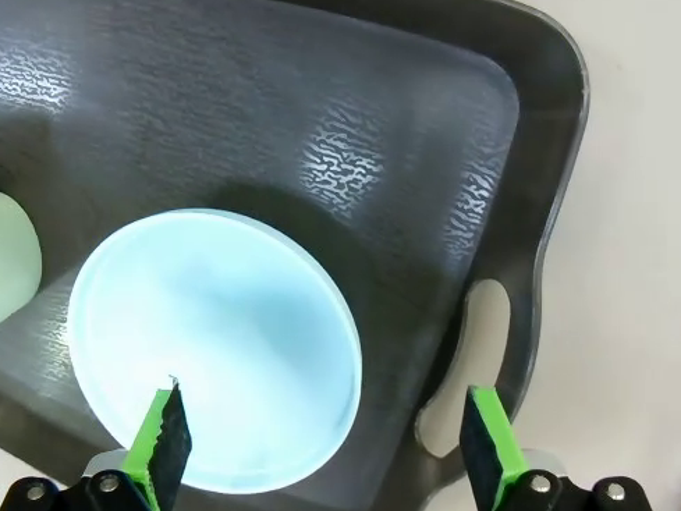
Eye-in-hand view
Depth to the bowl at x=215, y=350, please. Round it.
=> 17 centimeters
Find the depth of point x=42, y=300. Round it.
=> 24 centimeters
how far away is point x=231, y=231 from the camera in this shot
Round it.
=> 16 centimeters
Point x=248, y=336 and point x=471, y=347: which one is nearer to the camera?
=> point x=248, y=336
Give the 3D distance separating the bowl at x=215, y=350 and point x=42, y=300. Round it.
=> 13 centimeters
